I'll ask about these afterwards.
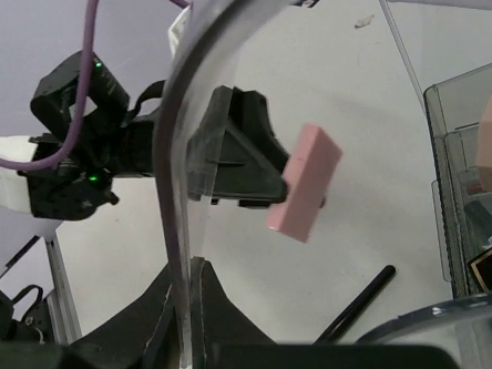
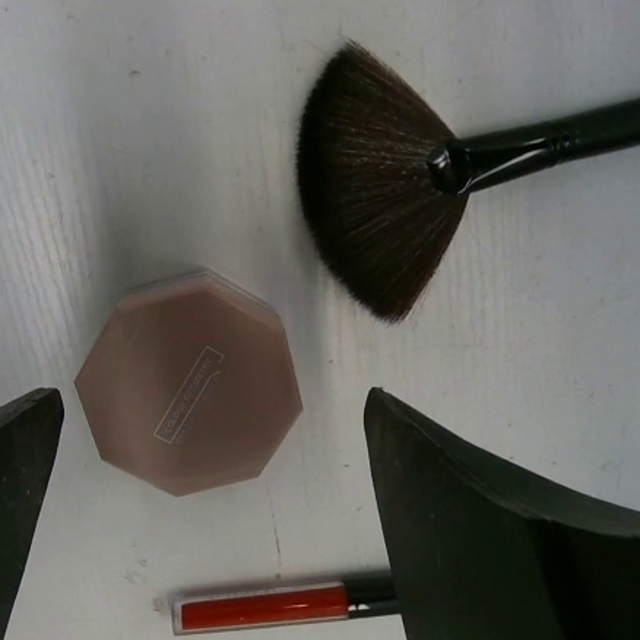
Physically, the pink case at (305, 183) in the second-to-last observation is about 7.6 cm in length.
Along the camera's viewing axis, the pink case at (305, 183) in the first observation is 30.0 cm out.
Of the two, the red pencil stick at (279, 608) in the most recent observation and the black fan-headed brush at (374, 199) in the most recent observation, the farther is the red pencil stick.
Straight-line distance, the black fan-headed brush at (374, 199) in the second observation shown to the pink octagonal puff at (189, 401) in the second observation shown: 8.1 cm.
